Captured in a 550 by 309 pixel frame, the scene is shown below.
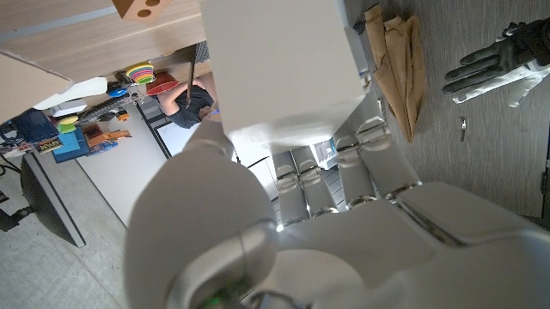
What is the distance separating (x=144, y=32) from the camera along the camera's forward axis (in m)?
0.430

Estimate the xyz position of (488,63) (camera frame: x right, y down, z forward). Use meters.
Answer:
(0.477, -0.207, 0.427)

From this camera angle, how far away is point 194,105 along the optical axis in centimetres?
156.9

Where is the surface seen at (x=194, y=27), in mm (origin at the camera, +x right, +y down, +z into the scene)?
(-216, -335, 506)

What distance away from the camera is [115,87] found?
30.53 inches

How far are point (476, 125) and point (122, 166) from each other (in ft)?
9.886

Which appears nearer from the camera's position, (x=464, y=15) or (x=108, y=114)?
(x=464, y=15)

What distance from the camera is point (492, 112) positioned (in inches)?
43.89

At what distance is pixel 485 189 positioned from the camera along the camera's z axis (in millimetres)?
1322

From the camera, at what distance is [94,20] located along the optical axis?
0.328 metres

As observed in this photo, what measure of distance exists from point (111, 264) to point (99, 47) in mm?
1930

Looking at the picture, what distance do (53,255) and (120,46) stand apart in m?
1.544

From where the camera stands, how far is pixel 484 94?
43.56 inches

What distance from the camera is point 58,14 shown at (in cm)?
28.7

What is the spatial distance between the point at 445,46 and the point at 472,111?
403 mm

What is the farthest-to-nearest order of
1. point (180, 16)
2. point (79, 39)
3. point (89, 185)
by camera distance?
point (89, 185) > point (180, 16) > point (79, 39)

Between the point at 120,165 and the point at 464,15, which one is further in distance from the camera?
the point at 120,165
